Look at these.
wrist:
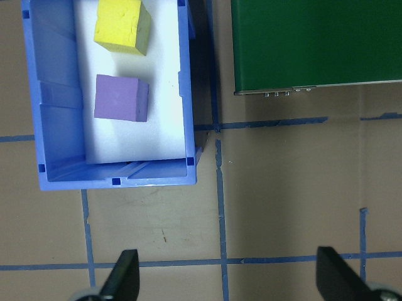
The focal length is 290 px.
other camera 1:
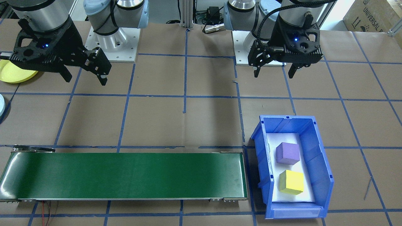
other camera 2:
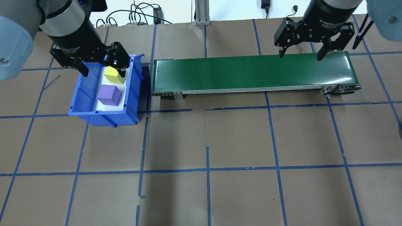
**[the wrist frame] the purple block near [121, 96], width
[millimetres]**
Maybe 79 mm.

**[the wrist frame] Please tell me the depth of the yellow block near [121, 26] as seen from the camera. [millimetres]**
Its depth is about 393 mm.

